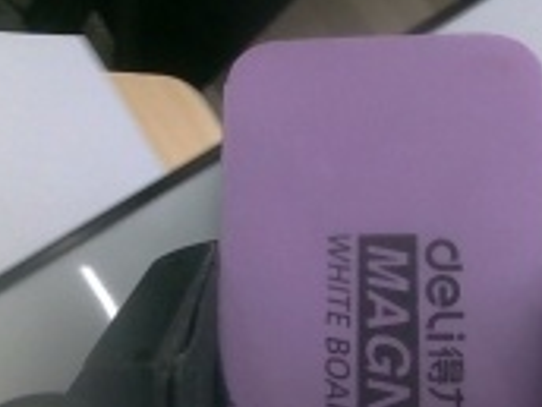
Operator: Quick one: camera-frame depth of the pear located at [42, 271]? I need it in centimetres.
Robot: I don't see any pear in this image.
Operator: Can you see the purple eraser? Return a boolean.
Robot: True
